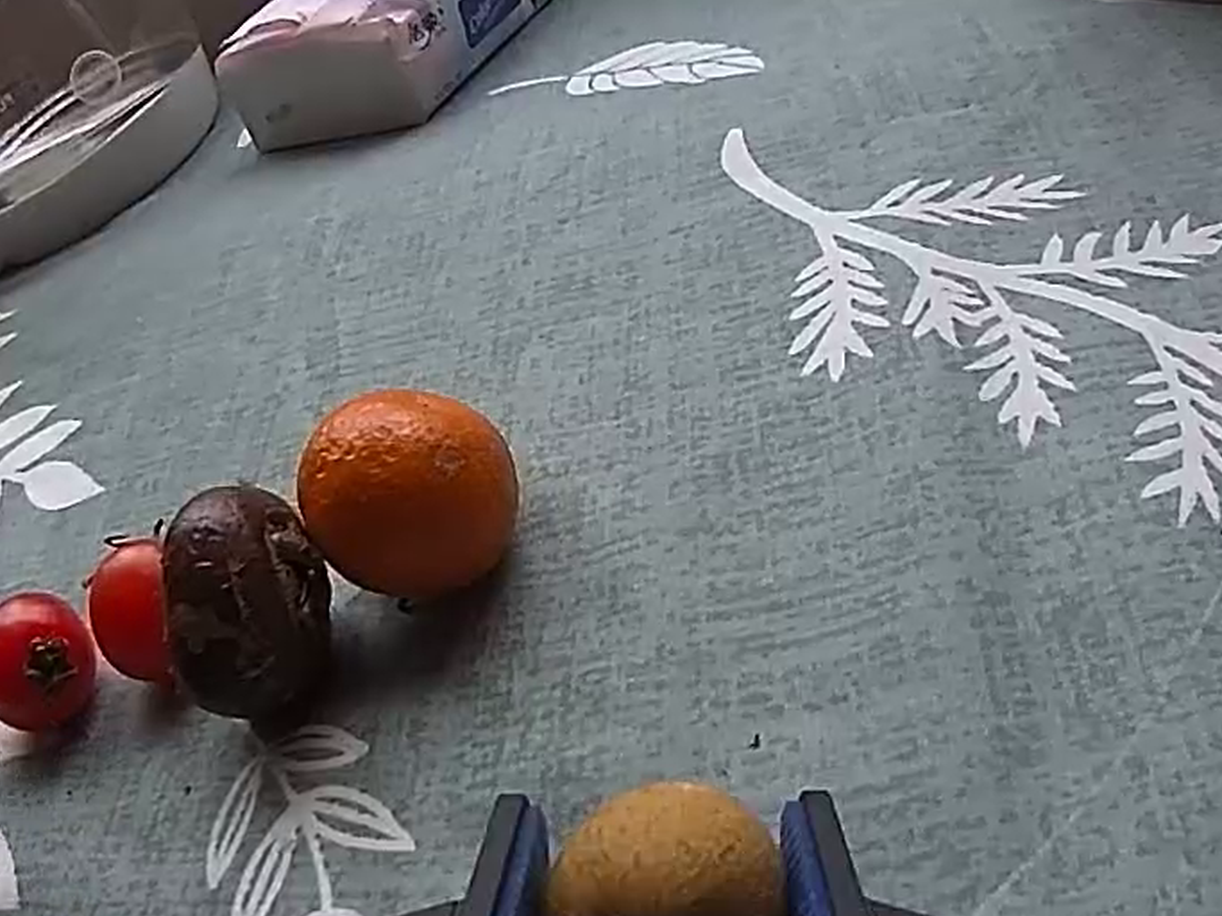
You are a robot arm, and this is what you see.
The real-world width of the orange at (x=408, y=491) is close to 0.04 m.
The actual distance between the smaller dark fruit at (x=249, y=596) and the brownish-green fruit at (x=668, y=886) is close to 0.10 m.
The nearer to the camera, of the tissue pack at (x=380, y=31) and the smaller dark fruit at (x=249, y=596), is the smaller dark fruit.
